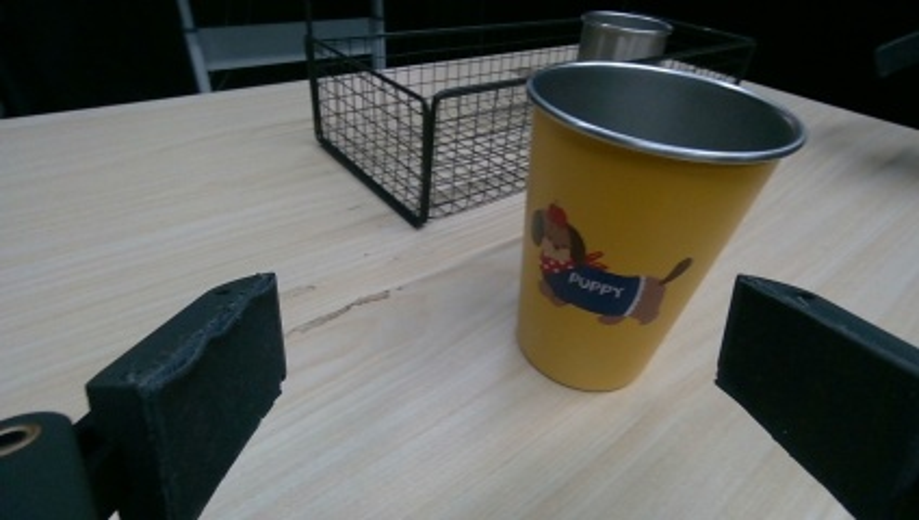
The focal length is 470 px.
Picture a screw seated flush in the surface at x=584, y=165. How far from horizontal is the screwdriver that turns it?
~8 degrees
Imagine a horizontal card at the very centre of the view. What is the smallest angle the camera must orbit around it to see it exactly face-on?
~53 degrees
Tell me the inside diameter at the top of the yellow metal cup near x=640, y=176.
~7.6 centimetres
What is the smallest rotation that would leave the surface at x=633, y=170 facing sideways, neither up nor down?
~8 degrees
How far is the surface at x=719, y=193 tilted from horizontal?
~82 degrees
